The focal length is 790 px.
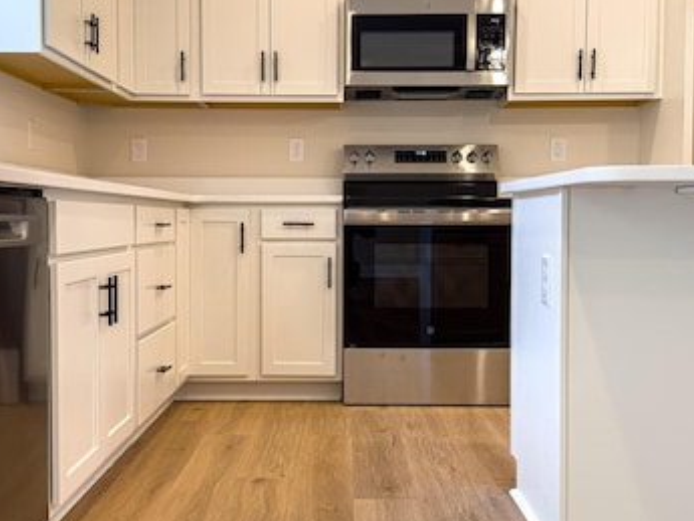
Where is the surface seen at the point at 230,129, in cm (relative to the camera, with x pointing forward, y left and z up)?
(388, 57, 64)

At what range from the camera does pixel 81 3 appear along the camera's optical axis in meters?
2.83

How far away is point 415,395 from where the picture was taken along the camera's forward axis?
3432mm

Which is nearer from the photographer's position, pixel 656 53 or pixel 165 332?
pixel 165 332

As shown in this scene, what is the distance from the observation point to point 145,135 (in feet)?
12.7

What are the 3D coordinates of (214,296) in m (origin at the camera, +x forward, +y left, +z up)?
(3.45, 0.58, -0.16)

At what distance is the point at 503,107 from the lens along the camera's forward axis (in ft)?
12.5

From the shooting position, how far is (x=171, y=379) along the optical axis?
3104mm

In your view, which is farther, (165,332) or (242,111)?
(242,111)

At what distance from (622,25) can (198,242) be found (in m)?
2.11

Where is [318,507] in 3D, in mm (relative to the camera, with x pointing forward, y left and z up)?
(2160, 78, -680)

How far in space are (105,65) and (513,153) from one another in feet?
6.31

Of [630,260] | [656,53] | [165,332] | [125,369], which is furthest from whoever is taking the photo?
[656,53]

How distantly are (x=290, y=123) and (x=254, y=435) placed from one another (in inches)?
63.7

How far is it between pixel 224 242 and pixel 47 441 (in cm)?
175

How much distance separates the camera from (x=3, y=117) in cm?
287

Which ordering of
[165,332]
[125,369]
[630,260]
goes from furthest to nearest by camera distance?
1. [165,332]
2. [125,369]
3. [630,260]

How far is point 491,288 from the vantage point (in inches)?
135

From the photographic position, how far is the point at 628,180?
5.06 ft

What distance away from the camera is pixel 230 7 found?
3539 mm

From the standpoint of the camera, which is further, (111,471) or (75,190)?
(111,471)

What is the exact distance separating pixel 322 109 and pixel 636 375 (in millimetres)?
2404

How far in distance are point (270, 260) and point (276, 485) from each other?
1303 millimetres
